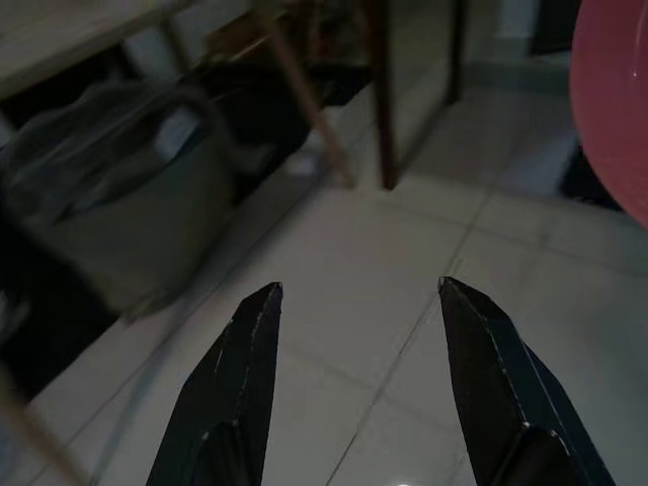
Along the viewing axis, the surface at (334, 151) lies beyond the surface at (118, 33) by 584 millimeters.
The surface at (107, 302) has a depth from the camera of 1054 millimeters.
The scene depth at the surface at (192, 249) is 1041 millimeters.
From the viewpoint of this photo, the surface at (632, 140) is 206 millimeters away.
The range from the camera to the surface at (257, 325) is 85 millimeters.
